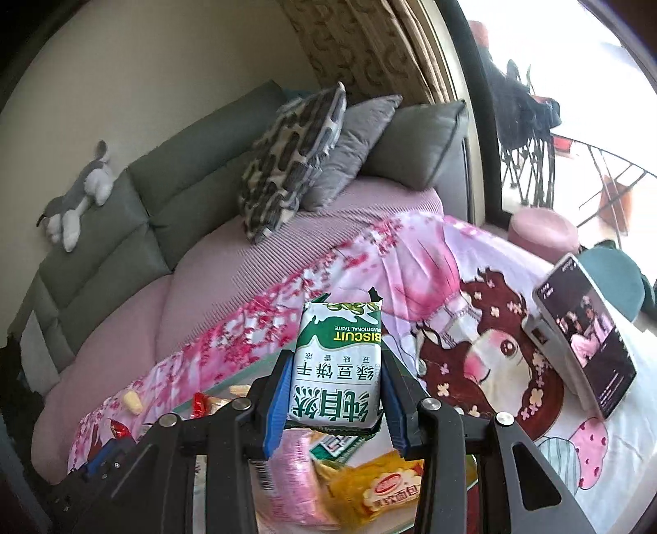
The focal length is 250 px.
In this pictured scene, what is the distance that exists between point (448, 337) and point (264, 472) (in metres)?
0.22

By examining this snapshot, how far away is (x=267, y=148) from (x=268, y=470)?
60.9 cm

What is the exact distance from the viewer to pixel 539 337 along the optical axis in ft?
0.67

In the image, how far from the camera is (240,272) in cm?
51.7

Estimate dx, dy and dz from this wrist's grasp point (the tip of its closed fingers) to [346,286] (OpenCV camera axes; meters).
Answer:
(0.019, -0.042, 0.250)

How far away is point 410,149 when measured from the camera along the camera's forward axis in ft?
1.75

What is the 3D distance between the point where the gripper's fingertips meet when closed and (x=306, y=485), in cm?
12.2

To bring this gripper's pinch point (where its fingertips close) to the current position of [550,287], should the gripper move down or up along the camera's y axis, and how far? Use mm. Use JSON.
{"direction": "up", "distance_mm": 39}

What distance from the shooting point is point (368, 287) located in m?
0.36

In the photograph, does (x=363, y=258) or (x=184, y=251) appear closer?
(x=363, y=258)

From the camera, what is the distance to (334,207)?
56.8 cm

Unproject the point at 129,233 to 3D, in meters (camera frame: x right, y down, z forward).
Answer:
(-0.871, -0.244, 0.798)

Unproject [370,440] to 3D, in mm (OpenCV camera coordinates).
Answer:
(35, 139, 203)

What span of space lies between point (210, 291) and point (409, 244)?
1.397ft

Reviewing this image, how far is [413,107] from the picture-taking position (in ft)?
1.84

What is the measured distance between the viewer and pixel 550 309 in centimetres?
16.7

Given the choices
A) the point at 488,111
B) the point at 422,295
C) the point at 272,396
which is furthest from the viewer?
the point at 488,111

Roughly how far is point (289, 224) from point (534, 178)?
136.3cm

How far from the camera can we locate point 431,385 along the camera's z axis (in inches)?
8.78

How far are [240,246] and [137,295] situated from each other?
0.59m

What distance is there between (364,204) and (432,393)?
1.474ft

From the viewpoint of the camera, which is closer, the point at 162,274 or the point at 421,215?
the point at 421,215

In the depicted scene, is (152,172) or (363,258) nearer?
(363,258)

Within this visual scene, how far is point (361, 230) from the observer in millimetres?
513

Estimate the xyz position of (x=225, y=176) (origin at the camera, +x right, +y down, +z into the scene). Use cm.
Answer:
(-42.2, -44.4, 85.3)

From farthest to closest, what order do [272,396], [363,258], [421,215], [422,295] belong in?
[421,215]
[363,258]
[422,295]
[272,396]

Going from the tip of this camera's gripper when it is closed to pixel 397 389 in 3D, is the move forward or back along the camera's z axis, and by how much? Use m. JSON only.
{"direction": "back", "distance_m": 0.045}
